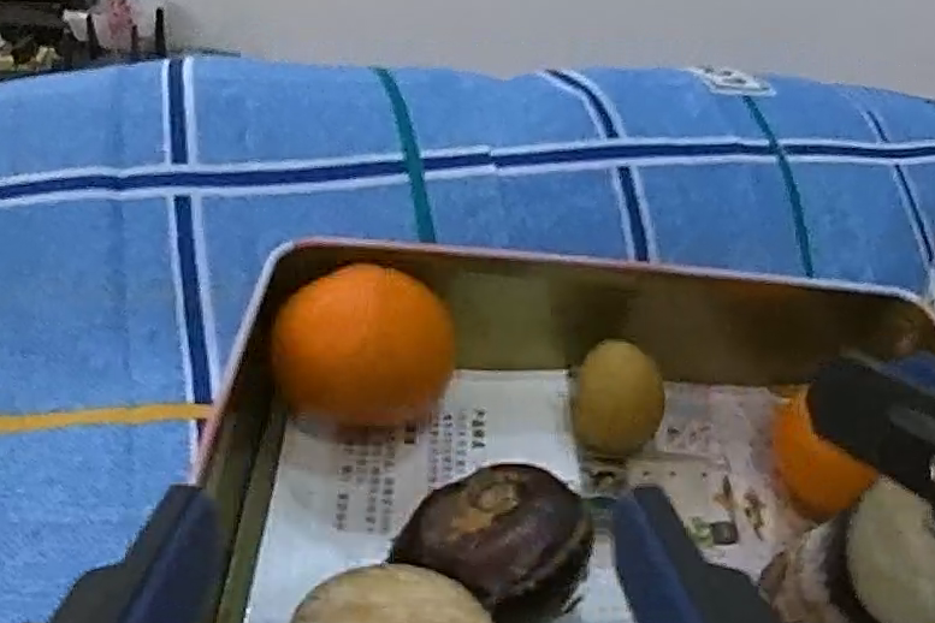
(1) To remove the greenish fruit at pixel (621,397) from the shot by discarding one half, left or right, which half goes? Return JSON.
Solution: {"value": "right"}
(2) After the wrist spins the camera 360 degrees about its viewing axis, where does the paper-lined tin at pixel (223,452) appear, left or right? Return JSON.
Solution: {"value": "left"}
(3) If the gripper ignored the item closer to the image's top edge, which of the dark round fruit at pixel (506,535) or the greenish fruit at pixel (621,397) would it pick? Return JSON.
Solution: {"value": "the dark round fruit"}
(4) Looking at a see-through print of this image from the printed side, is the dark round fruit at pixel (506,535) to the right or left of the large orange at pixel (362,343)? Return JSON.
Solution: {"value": "right"}
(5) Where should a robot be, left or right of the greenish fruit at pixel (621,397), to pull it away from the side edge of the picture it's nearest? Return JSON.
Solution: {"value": "left"}
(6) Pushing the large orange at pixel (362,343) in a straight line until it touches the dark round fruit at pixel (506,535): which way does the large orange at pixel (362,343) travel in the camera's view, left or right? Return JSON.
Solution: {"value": "right"}
